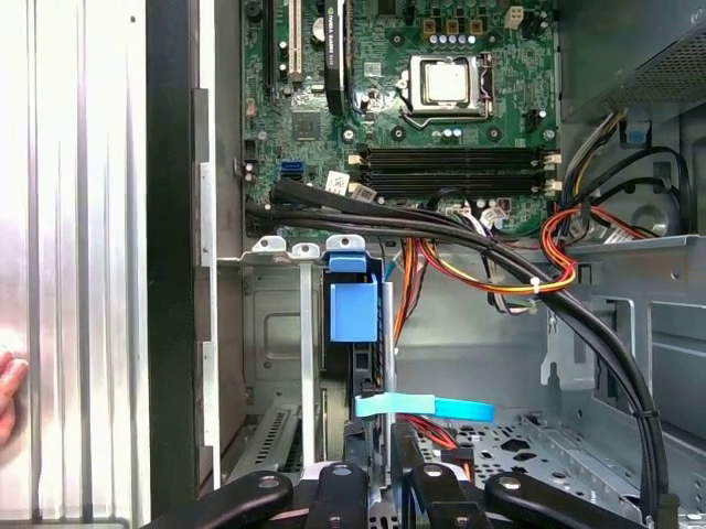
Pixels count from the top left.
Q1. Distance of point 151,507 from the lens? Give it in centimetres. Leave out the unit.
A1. 17.6

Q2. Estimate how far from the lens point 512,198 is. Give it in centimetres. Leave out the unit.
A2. 34.1

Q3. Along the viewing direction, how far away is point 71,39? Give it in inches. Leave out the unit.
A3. 13.7

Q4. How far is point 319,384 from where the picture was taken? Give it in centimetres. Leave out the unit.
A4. 20.0

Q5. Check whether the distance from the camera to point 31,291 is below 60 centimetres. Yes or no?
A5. Yes.

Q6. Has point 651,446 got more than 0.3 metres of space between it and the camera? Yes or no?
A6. No.

